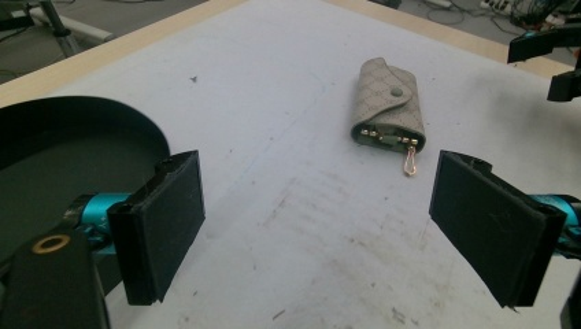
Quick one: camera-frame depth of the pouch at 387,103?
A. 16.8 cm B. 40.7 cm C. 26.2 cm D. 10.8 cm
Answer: C
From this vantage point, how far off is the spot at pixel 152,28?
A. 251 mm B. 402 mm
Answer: B
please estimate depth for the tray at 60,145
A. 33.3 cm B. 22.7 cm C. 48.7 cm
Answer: B
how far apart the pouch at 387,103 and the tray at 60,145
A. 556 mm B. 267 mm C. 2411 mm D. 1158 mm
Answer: B
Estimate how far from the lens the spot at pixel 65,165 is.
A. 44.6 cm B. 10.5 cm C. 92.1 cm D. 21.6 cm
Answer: D
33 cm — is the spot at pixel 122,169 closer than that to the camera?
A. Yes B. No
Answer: A
